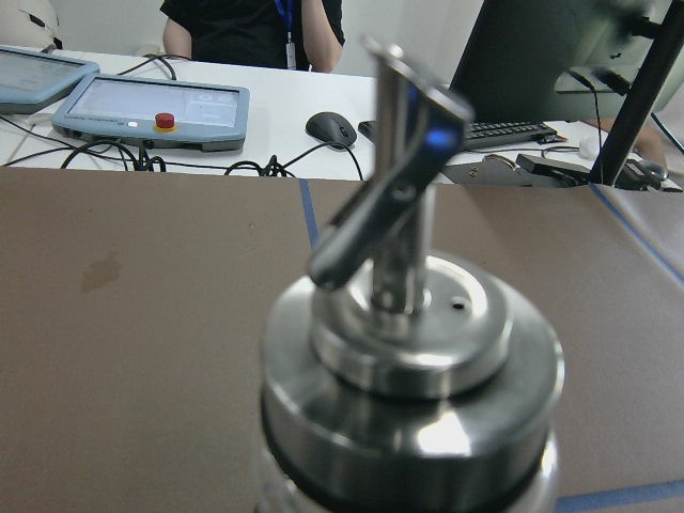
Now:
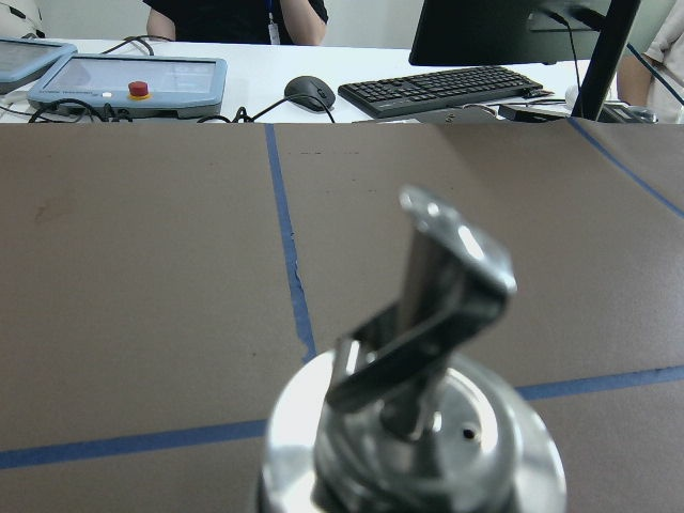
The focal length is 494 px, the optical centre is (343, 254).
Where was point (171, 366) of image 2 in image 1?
[229, 463]
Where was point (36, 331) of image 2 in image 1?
[95, 418]
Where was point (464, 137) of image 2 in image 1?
[492, 201]
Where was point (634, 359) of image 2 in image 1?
[667, 466]
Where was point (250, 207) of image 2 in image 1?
[292, 277]
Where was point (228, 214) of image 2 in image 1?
[271, 284]
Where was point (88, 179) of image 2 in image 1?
[131, 237]
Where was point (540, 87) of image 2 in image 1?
[554, 133]
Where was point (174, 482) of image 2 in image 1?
out of view
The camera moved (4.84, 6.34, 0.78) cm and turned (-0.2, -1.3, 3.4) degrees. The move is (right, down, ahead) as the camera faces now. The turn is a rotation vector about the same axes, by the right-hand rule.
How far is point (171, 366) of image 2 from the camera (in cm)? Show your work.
Same point in image 1: (229, 463)
Lens distortion: small
Without the rotation = (229, 463) rotated by (0.2, 1.3, -3.4) degrees = (253, 466)
Shift in y = 466 - 366 = 100 px
Pixels from centre = 466 - 254 = 212 px
Depth = (focal length * move down - pixels from centre * move ahead) / shift = (494 * 6.34 - 212 * 0.78) / 100 = (3131.96 - 165.36) / 100 = 2966.6 / 100 = 29.7 cm
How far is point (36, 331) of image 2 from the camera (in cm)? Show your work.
Same point in image 1: (95, 418)
Lens distortion: small
Without the rotation = (95, 418) rotated by (0.2, 1.3, -3.4) degrees = (119, 428)
Shift in y = 428 - 331 = 97 px
Pixels from centre = 428 - 254 = 174 px
Depth = (focal length * move down - pixels from centre * move ahead) / shift = (494 * 6.34 - 174 * 0.78) / 97 = (3131.96 - 135.72) / 97 = 2996.24 / 97 = 30.9 cm
